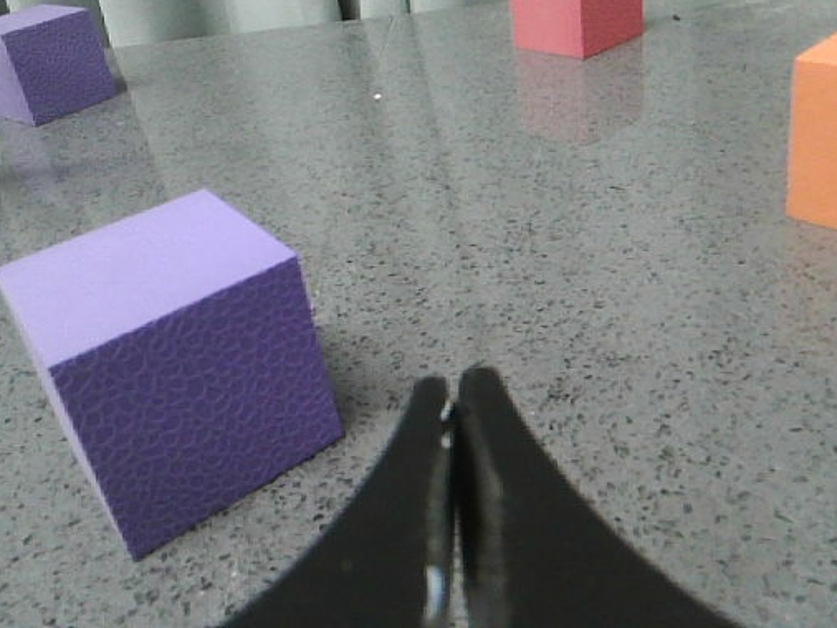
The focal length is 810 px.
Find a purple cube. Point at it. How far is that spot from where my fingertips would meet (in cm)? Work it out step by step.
Where the fingertips would meet: at (470, 435), depth ≈ 11.7 cm
Purple cube: at (176, 356), depth ≈ 19.1 cm
Forward = object depth − fingertip depth = 19.1 − 11.7 = 7.4 cm
Right of the fingertips ≈ -6.7 cm
Down from the fingertips ≈ 0.2 cm
Straight-line distance = √(forward² + right² + down²) = √(7.4² + (-6.7)² + 0.2²) = 10.0 cm
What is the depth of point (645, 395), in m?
0.232
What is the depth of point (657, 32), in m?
0.540
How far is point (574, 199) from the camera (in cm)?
34.4
